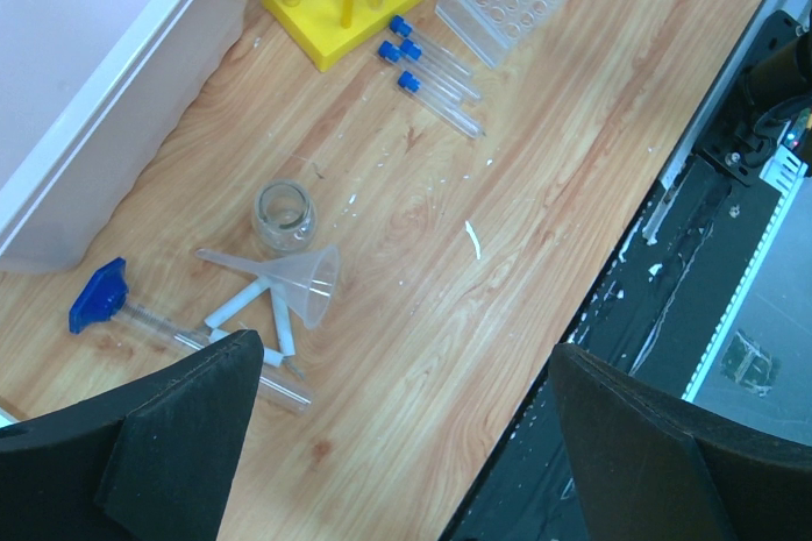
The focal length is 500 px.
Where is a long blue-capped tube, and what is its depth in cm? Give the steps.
Pixel: (419, 87)
Edges: (400, 75), (481, 134)
Span in pixels = √((481 - 400)² + (134 - 75)²) = 100 px
Physical span ≈ 8.6 cm
Depth = focal length · physical span / span in pixels = 500 · 8.6 / 100 = 43.0 cm
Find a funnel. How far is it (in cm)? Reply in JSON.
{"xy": [303, 273], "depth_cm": 36.0}
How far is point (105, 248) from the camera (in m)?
0.366
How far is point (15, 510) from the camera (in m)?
0.058
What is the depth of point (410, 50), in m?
0.429
